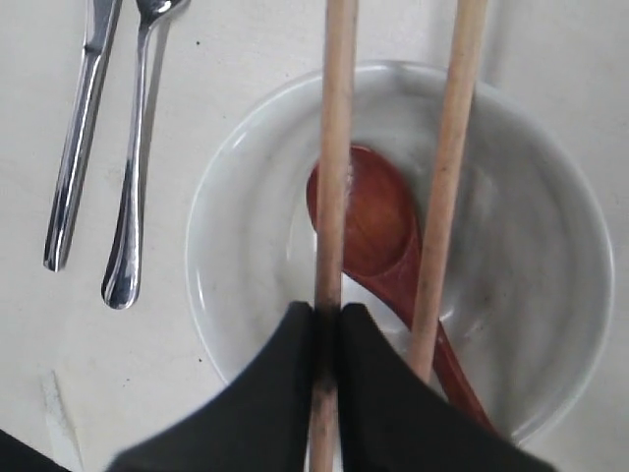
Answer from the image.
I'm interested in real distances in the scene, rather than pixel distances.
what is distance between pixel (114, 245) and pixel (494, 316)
17.5 cm

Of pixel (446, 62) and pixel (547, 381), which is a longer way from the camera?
pixel (446, 62)

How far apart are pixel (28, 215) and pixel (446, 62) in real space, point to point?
21.7 cm

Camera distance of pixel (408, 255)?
16.6 cm

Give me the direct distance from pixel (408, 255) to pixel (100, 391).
18.9 cm

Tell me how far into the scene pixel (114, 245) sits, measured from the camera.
23.8 cm

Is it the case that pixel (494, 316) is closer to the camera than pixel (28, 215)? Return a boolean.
true

